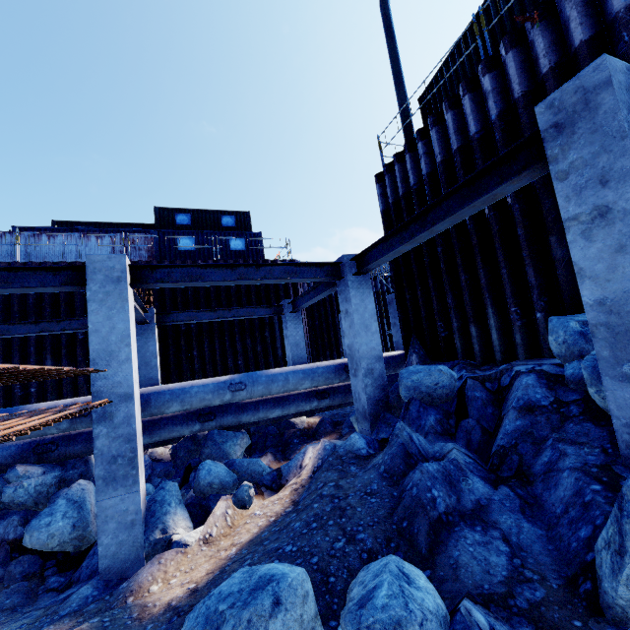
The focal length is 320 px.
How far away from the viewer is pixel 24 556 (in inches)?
219

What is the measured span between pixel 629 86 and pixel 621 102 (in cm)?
31

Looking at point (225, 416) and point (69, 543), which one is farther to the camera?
point (225, 416)

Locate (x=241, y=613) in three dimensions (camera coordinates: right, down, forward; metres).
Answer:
(-0.44, 1.79, 1.89)

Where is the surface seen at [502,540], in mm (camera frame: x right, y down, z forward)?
(1670, 2011, 2805)

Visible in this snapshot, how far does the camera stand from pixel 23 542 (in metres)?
5.33

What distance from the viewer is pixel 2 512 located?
616cm

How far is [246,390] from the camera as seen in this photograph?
7.92m

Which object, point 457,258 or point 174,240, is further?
point 174,240

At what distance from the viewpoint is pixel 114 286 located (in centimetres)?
547

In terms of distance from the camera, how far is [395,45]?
9.97 meters

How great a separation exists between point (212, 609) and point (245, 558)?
188 cm

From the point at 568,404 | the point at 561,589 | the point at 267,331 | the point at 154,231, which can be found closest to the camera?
the point at 561,589

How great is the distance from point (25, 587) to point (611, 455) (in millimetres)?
8287

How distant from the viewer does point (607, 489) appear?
104 inches

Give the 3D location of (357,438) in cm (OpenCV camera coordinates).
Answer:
(80, 231, 590)

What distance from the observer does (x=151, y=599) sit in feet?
12.5

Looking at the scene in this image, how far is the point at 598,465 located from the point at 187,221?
22065mm

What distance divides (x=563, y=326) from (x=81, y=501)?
883 centimetres

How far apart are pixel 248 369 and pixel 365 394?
9.78 m

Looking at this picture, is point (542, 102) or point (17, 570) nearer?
point (542, 102)

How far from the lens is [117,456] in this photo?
508 centimetres

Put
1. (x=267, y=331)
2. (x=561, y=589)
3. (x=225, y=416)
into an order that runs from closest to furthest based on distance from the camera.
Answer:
(x=561, y=589) → (x=225, y=416) → (x=267, y=331)
